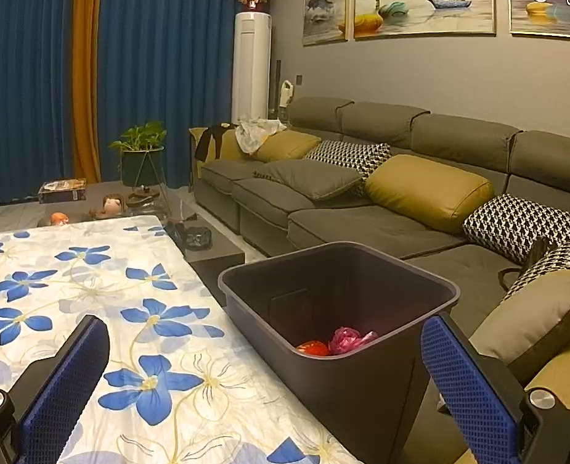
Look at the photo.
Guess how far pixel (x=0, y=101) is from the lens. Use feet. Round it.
approx. 8 feet
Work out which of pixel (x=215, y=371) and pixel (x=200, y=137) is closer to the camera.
pixel (x=215, y=371)
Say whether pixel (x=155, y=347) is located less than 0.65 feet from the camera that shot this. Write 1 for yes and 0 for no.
0
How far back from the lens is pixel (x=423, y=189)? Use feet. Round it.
approx. 6 feet
